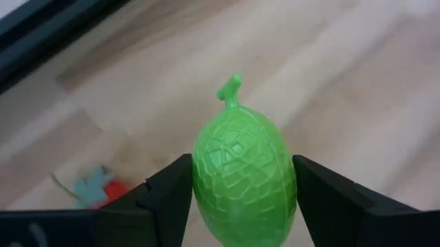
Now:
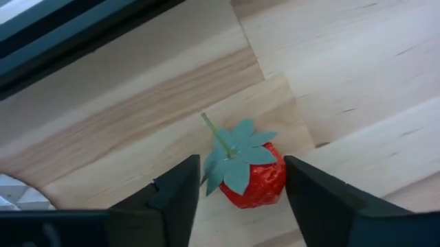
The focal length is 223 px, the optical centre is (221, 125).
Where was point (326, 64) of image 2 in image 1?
[149, 110]
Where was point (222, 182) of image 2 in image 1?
hidden
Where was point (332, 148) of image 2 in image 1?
hidden
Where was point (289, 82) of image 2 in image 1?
[124, 130]
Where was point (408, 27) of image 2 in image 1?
[199, 72]
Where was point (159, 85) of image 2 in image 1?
[12, 159]
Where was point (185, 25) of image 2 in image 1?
[22, 106]
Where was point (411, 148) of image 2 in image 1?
hidden
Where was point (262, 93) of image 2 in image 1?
[106, 143]
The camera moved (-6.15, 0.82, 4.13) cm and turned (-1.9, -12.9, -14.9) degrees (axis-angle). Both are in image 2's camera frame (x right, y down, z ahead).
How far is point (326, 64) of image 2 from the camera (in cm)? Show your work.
Match in image 1: (149, 110)
Lens distortion: small
Without the rotation = (149, 110) rotated by (1.9, 12.9, 14.9) degrees = (208, 92)
Parallax in x = 208 - 326 = -118 px
Pixels from centre = 208 - 221 = -13 px
Depth = (focal length * move right - pixels from centre * move ahead) / parallax = (223 * (-6.15) - (-13) * 4.13) / (-118) = (-1371.45 - (-53.69)) / (-118) = -1317.76 / (-118) = 11.2 cm
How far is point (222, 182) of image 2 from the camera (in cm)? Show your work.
Match in image 1: hidden, so can't triangulate
Depth ~ 9.7 cm
